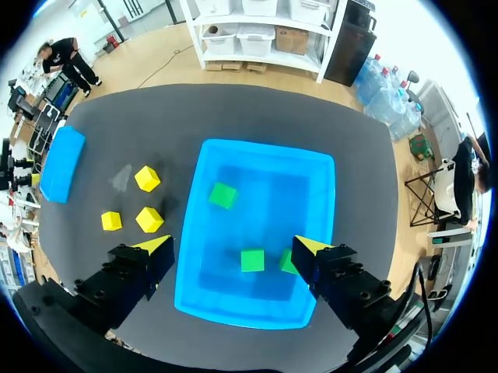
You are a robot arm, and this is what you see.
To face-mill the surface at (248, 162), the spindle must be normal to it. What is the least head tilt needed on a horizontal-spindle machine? 1°
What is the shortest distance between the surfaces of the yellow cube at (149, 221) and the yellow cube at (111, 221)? 0.06 meters
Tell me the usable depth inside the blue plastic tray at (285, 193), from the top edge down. 0.07 meters
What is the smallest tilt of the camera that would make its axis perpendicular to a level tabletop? 12°
